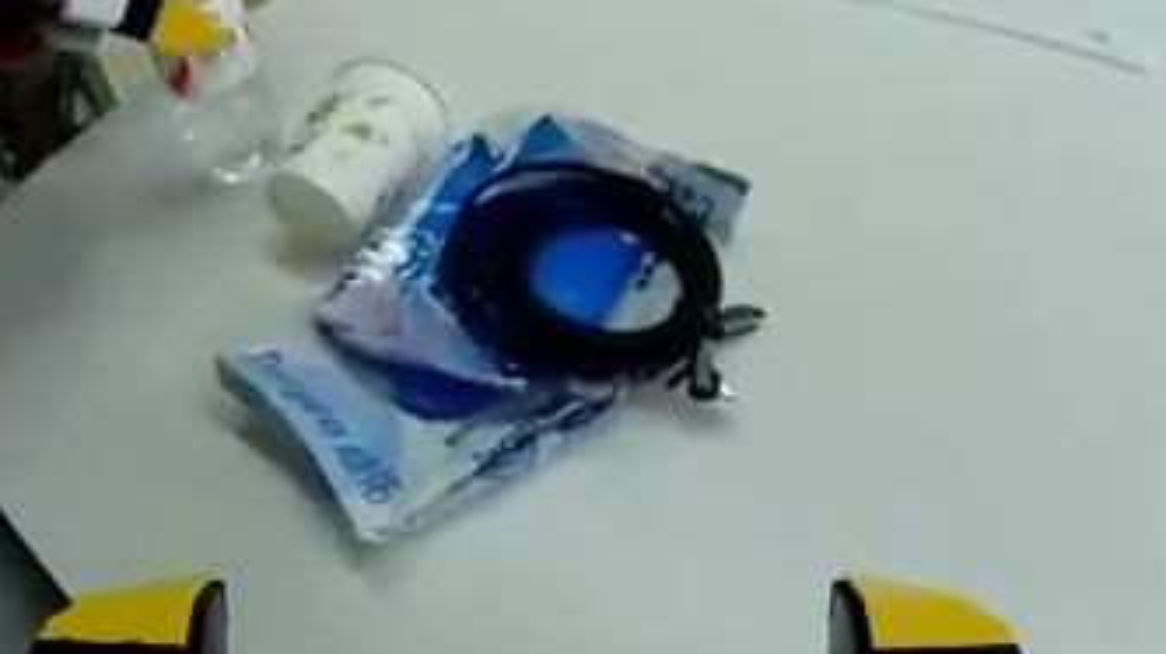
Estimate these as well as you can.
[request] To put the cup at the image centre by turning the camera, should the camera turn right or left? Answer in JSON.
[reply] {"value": "left"}
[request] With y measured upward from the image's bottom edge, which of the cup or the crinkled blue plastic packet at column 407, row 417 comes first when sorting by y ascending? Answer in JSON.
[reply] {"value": "the crinkled blue plastic packet"}
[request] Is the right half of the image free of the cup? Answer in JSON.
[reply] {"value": "yes"}
